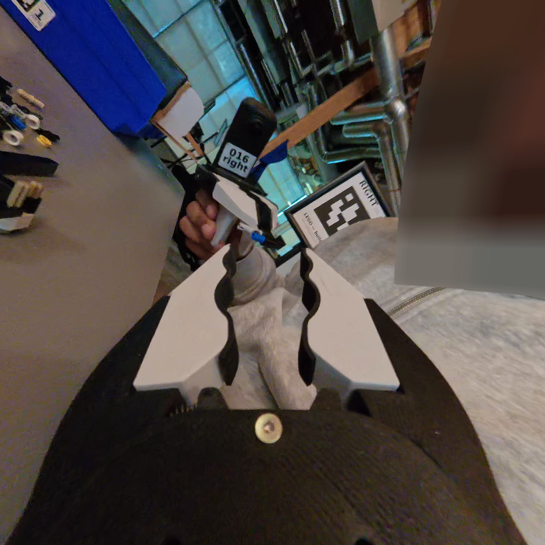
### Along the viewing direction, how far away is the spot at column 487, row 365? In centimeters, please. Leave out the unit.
15.4

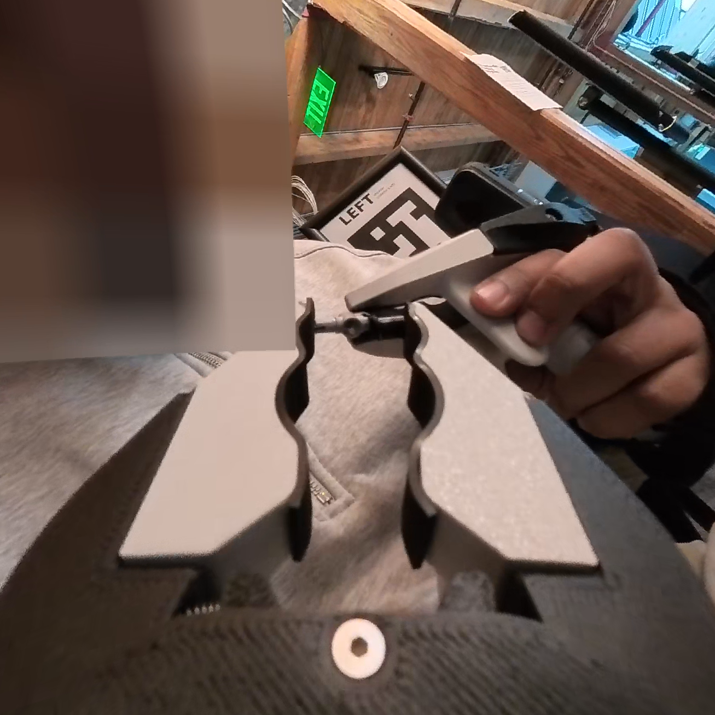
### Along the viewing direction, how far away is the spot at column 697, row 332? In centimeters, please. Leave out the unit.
18.1

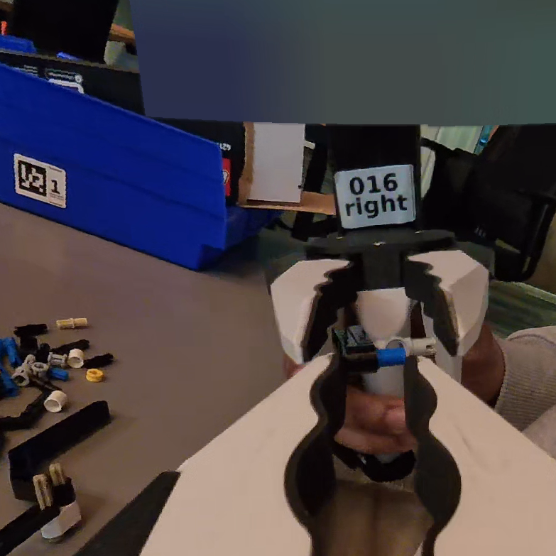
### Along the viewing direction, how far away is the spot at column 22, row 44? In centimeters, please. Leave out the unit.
68.8

